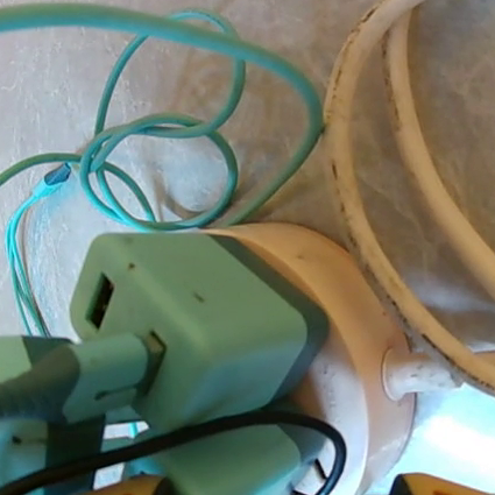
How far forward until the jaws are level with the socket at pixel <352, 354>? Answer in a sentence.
Projected onto the approach axis, the distance from the fingertips to the socket at pixel <352, 354> comes to 1.2 inches.
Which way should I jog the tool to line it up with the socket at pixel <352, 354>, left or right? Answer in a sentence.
To reach the socket at pixel <352, 354>, the hand has to go right.
